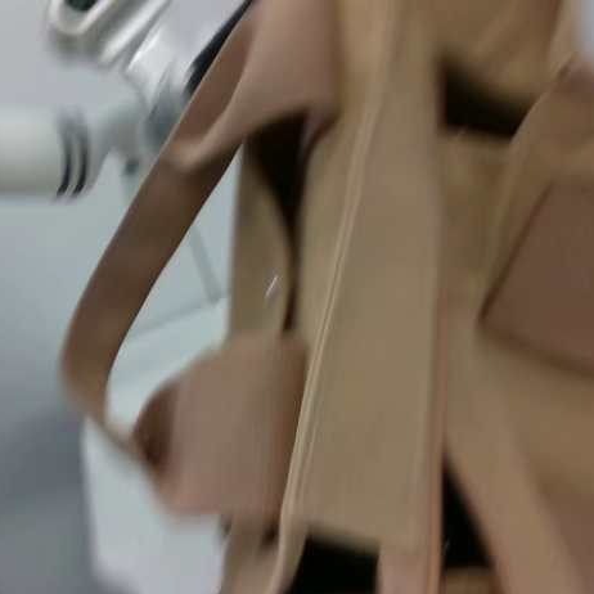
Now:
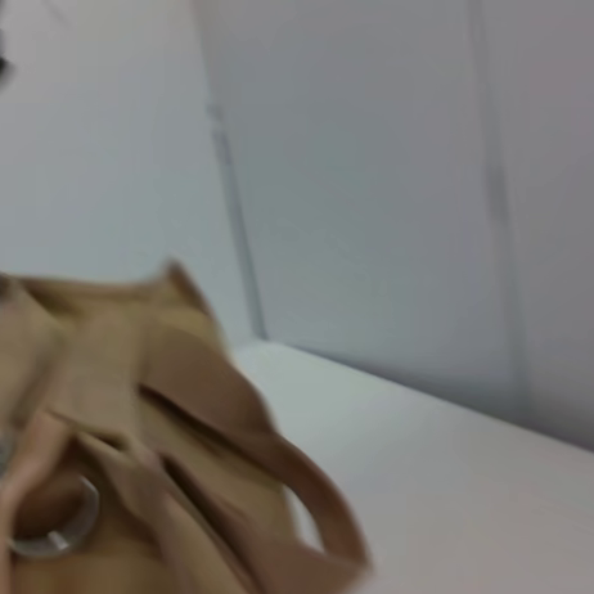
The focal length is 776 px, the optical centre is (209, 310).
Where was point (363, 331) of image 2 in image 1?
out of view
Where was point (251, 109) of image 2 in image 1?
out of view
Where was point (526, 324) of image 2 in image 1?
out of view
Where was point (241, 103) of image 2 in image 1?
out of view
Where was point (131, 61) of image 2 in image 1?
out of view
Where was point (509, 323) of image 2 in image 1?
out of view
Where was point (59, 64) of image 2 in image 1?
out of view
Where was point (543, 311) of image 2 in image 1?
out of view
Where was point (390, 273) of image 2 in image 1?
out of view
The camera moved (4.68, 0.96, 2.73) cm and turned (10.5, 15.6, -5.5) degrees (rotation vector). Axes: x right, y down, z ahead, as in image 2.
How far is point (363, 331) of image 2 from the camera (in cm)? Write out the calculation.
Same point in image 1: out of view, so can't triangulate
Estimated depth ≈ 91.2 cm
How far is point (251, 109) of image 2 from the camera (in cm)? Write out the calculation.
Same point in image 1: out of view, so can't triangulate
Estimated depth ≈ 94.7 cm
